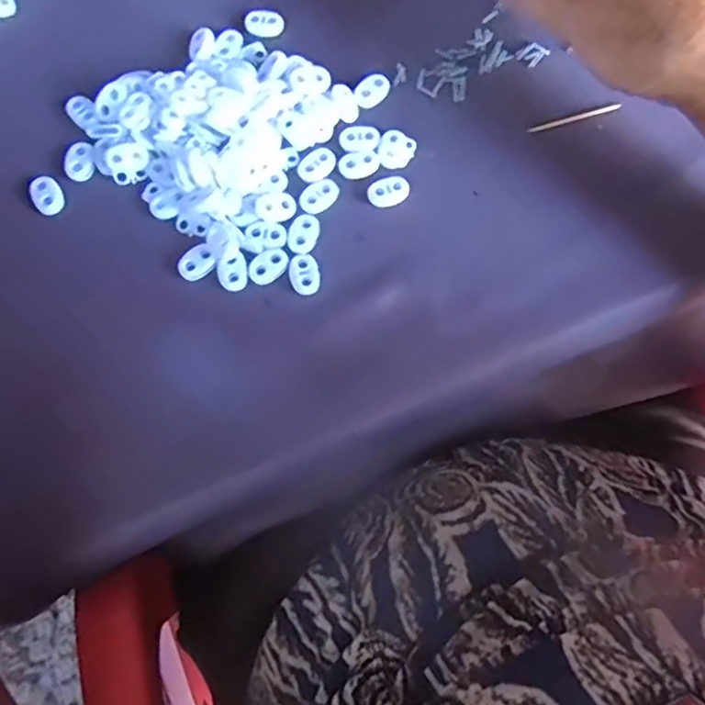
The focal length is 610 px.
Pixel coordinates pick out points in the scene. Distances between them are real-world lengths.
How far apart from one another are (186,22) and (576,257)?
0.27 meters

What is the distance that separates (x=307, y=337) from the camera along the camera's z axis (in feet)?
1.06

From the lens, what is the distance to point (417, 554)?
28.8 cm

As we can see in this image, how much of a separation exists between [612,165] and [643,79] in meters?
0.07

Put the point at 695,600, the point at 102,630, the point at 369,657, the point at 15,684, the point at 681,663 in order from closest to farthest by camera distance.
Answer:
the point at 681,663, the point at 695,600, the point at 369,657, the point at 102,630, the point at 15,684

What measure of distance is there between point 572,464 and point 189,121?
27.2 cm

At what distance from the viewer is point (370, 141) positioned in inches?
13.52

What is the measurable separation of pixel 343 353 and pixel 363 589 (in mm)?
117

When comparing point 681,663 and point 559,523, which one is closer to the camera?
point 681,663

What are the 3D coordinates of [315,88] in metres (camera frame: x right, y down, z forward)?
(-0.021, -0.149, 0.346)

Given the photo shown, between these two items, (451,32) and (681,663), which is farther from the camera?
(451,32)

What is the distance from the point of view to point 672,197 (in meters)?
0.34

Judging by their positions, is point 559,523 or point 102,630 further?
point 102,630

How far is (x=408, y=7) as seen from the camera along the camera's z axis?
1.216 feet

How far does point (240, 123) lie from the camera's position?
336 millimetres

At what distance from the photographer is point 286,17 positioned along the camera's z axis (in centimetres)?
36.9

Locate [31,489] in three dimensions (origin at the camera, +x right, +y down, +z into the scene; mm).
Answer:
(-158, 67, 301)

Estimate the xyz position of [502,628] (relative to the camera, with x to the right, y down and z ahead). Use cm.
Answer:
(5.9, 10.8, 24.1)

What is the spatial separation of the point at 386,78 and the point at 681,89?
0.513 feet

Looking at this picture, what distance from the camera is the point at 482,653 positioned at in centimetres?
23.6

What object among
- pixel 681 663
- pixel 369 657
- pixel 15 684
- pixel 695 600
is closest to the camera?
pixel 681 663

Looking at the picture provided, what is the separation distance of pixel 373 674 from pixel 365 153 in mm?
261

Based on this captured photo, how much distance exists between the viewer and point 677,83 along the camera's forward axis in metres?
0.27
